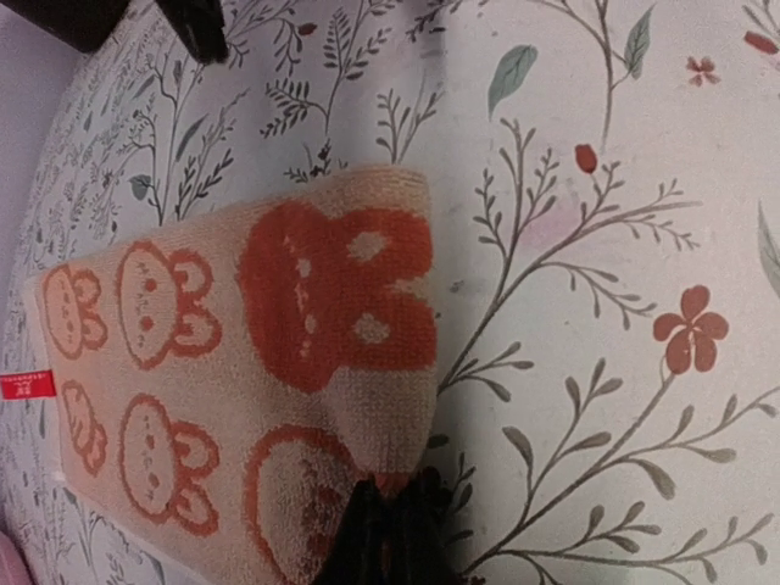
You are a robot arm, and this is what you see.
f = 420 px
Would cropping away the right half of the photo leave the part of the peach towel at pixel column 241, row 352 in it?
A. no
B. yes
B
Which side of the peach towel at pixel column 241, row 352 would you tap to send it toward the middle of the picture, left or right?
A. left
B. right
A
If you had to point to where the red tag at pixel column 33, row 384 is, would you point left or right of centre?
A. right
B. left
B
